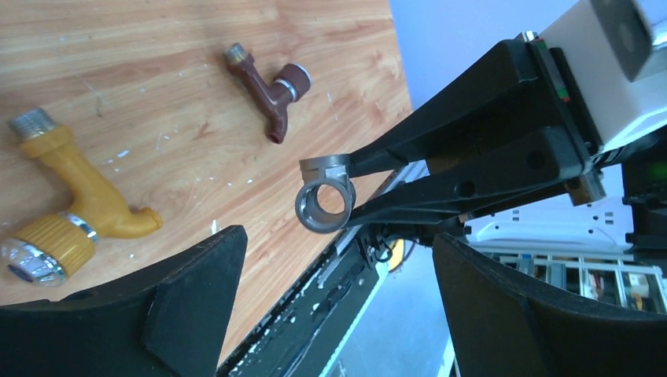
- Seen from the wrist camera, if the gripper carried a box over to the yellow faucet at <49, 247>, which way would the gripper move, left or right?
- Left
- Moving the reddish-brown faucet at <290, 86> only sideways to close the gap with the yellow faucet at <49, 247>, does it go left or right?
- Left
